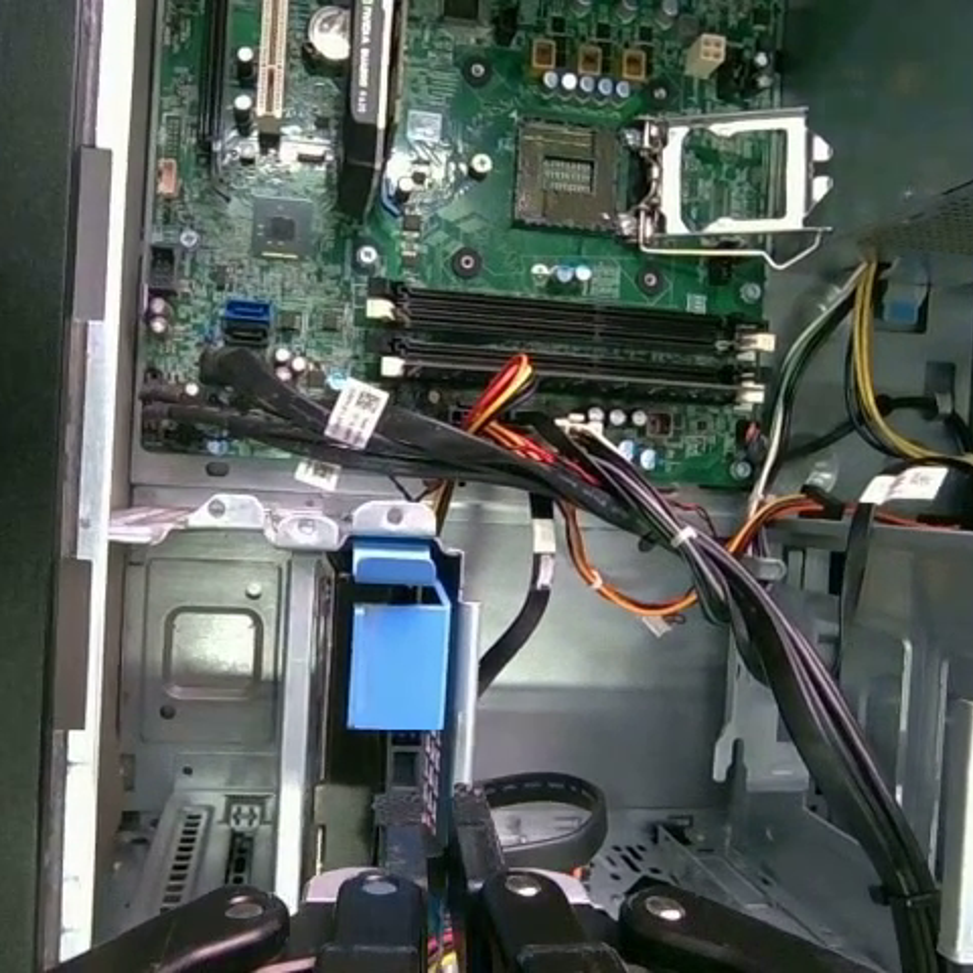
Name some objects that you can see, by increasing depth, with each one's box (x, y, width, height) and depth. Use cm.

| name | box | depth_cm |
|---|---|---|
| blue plastic latch | [349, 539, 103, 193] | 16.8 |
| black cable bundle | [213, 349, 726, 624] | 21.7 |
| black cable bundle | [478, 495, 77, 200] | 27.0 |
| green motherboard | [138, 0, 644, 486] | 30.7 |

